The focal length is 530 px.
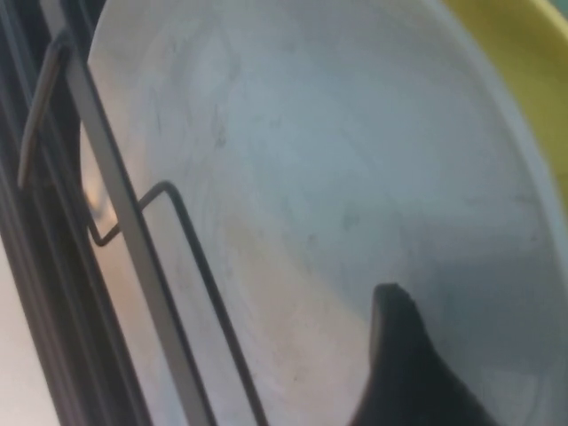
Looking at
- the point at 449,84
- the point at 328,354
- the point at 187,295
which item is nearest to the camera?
the point at 449,84

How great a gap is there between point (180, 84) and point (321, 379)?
101mm

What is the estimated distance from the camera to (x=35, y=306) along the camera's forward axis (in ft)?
0.714

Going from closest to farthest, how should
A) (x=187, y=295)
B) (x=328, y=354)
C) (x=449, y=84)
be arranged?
(x=449, y=84) < (x=328, y=354) < (x=187, y=295)

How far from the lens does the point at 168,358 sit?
0.394 feet

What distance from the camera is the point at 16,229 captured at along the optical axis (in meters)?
0.216

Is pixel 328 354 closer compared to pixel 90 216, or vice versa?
pixel 328 354

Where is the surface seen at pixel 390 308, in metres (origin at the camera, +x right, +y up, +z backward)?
(0.021, -0.017, -0.100)

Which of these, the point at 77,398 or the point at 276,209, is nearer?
the point at 276,209

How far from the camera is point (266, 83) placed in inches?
5.80

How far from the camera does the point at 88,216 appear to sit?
213 millimetres

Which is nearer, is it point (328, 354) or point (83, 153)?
point (328, 354)

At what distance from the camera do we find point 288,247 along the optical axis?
0.492 ft

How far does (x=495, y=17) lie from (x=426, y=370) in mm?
73

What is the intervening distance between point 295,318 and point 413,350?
70 mm

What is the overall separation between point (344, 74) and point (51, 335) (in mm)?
159

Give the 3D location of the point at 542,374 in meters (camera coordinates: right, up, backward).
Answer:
(0.051, -0.030, -0.103)

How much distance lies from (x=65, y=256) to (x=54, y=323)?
2.7 cm

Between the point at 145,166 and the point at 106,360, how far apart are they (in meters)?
0.079

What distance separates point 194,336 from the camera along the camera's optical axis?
0.616 feet

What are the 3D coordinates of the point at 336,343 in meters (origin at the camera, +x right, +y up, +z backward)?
(0.016, -0.033, -0.142)

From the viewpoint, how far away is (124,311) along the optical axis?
210 millimetres

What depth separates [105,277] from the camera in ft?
0.705
